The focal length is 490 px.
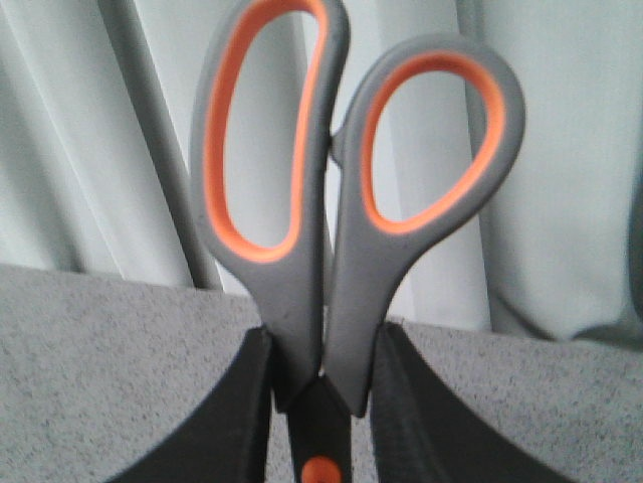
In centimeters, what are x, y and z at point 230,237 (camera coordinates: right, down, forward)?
(-2.3, 0.2, 11.9)

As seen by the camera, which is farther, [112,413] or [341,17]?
[112,413]

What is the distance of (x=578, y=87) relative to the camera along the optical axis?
312mm

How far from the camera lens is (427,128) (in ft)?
1.104

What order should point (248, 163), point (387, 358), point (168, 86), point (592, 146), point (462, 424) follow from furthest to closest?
point (248, 163)
point (168, 86)
point (592, 146)
point (387, 358)
point (462, 424)

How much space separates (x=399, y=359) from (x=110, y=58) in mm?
399

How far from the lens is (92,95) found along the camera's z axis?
40.3 cm

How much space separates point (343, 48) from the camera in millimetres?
116

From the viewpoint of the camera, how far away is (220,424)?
7.5 cm

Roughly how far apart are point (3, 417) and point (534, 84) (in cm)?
45.4

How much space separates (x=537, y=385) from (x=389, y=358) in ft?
1.011

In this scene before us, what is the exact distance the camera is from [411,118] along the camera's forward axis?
1.087 ft

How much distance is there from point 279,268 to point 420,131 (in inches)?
9.55

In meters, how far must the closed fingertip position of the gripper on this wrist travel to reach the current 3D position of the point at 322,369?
0.004

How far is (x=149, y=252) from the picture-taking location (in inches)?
19.13

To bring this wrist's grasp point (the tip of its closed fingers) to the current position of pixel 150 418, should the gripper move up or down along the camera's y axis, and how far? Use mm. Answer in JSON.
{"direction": "down", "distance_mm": 106}

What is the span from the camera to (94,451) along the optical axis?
345mm

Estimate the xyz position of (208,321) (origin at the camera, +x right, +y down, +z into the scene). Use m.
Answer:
(-0.107, 0.083, 0.453)

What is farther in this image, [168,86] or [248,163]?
[248,163]

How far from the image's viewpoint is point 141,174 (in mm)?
444

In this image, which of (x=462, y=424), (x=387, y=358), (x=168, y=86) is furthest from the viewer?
(x=168, y=86)

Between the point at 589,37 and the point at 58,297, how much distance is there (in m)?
0.513

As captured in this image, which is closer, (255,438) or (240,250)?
(255,438)

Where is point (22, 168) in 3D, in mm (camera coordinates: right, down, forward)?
(-311, -64, 510)

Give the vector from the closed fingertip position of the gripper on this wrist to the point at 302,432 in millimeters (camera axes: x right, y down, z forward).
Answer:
(-6, 17, 4)

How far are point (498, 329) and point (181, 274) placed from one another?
311mm

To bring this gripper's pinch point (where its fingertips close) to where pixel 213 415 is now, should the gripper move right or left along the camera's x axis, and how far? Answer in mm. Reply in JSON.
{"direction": "left", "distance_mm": 18}
